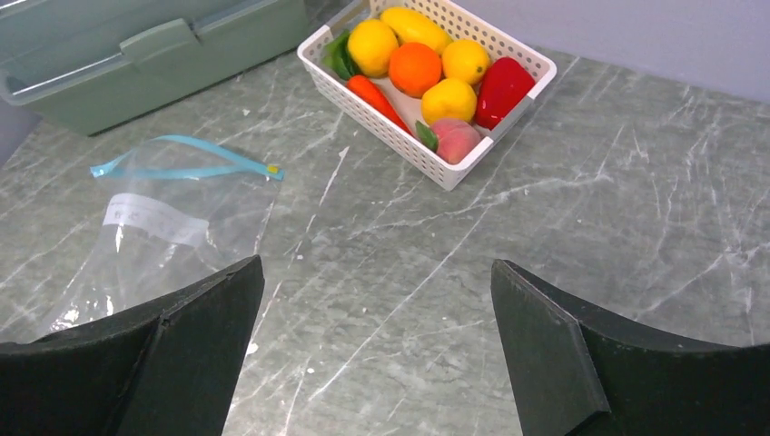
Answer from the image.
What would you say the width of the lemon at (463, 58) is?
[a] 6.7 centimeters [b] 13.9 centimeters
a
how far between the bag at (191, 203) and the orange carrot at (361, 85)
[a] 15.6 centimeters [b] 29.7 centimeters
b
